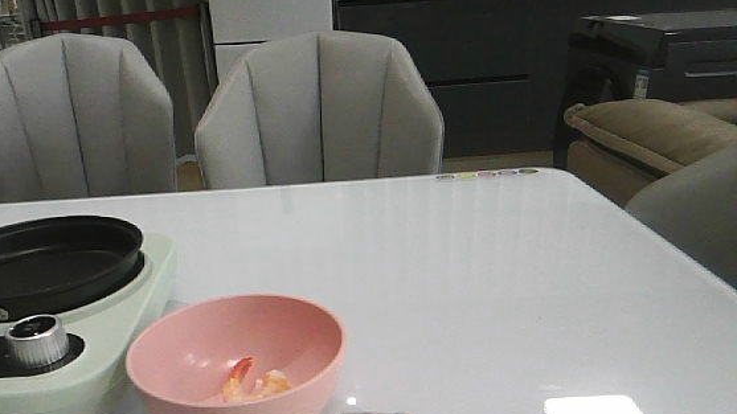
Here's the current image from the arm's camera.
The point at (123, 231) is seventy-six millimetres above the table.
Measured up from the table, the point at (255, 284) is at zero millimetres.
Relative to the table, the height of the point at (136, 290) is sixty millimetres.
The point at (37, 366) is sixty-two millimetres above the table.
